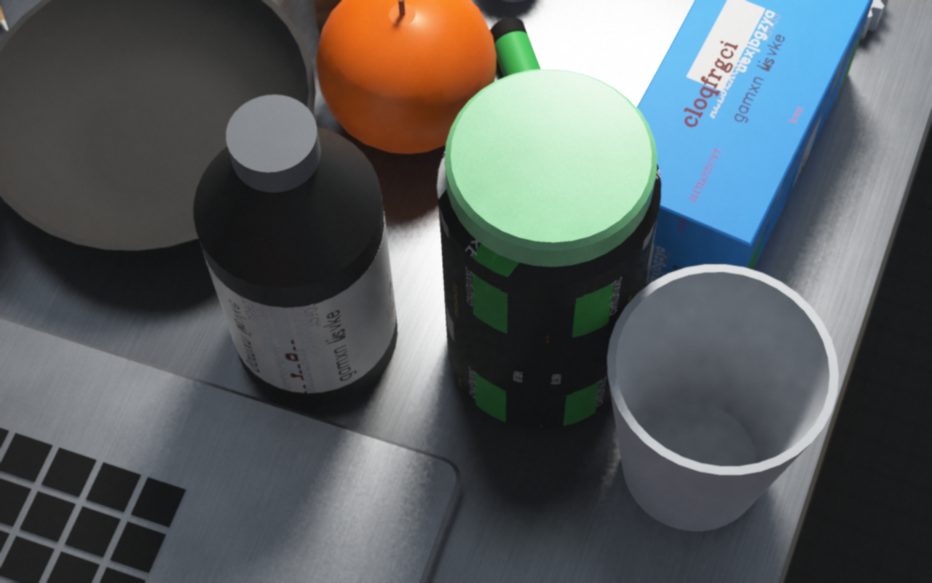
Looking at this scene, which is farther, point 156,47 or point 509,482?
point 156,47

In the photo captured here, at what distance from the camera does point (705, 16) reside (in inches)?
25.99

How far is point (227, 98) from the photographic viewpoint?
2.359 feet

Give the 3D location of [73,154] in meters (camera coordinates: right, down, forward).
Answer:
(-0.171, -0.059, 0.707)

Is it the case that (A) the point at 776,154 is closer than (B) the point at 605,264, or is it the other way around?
(B) the point at 605,264

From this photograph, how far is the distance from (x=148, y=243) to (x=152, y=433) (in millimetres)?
77

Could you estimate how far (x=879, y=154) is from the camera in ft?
2.31

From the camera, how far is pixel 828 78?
0.65 metres

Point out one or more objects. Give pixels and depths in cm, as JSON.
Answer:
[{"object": "jar", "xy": [543, 240], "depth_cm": 51.7}, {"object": "bowl", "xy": [132, 109], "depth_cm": 71.7}]

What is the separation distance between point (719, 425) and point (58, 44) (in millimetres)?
331

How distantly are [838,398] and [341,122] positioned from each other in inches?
9.20

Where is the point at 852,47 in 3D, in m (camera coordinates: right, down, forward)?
(0.162, -0.102, 0.681)

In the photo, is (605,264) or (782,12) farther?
(782,12)

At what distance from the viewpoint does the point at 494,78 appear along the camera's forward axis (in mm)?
683

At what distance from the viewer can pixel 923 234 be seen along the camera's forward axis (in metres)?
1.62

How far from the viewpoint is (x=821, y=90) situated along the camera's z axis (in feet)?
2.11

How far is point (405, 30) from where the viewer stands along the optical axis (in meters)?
0.65

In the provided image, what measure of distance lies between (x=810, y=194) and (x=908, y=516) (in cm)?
87.1
